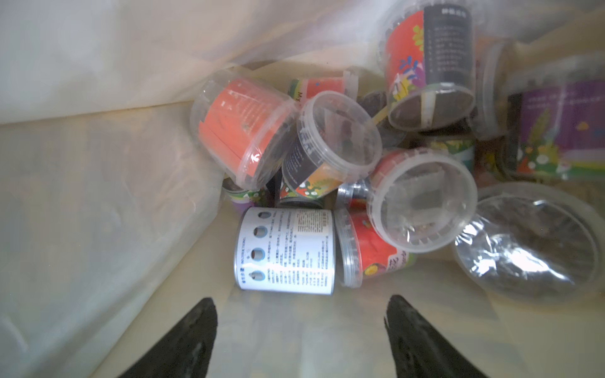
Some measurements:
In image space, the end effector points at the heaped seed jars near (340, 131) after moving up.
Straight-line range from the fingertips to the white-labelled jar near (284, 250): 79 mm.
To line the gripper up with the heaped seed jars near (340, 131), it needs to move 28 mm to the right.
